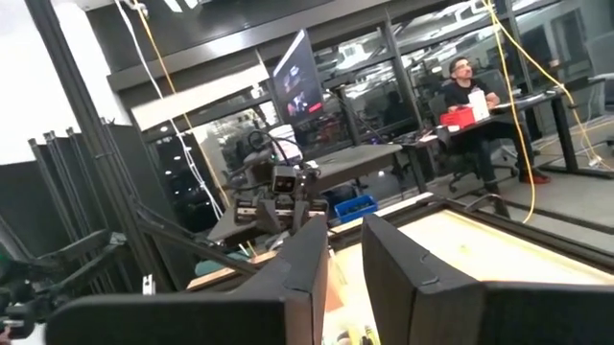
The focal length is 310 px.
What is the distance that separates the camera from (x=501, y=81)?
2961 millimetres

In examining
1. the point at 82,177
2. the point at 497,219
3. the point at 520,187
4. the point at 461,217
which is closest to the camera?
the point at 497,219

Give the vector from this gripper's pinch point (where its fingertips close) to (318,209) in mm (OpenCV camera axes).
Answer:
(2, 56, 511)

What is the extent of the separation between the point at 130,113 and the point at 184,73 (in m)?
0.815

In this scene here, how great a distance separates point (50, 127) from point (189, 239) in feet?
9.274

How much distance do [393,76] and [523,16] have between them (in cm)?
148.1

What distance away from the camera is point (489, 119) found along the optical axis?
7.934 ft

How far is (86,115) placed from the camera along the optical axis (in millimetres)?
674

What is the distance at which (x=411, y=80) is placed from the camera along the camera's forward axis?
3.767 metres

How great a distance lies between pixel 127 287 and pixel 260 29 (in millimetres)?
2903

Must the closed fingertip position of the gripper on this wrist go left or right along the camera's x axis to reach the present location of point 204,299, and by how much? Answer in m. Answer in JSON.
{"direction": "left", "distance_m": 0.022}

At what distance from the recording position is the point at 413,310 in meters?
0.061

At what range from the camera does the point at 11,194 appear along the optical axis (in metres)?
2.464

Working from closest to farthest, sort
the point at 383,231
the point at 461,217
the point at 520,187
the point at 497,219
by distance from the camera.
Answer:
1. the point at 383,231
2. the point at 497,219
3. the point at 461,217
4. the point at 520,187

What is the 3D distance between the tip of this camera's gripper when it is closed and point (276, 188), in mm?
513

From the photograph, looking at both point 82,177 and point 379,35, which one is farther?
point 379,35

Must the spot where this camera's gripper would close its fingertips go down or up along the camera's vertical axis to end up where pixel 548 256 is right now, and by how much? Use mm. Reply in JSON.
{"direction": "down", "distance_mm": 109}

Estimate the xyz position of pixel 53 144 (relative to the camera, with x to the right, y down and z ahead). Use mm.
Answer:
(-2047, -217, 2419)

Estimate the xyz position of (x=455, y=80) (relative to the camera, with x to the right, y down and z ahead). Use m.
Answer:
(1.272, -0.813, 2.760)

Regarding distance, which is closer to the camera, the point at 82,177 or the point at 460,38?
the point at 82,177

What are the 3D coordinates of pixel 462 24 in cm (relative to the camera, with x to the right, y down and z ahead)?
(182.4, -179.4, 374.3)

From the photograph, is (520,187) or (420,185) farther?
(520,187)

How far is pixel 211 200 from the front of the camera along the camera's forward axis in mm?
3510

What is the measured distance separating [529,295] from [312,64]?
119.1cm

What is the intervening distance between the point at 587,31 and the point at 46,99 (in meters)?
5.497

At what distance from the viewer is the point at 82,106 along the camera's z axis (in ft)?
2.203

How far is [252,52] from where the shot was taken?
11.546 ft
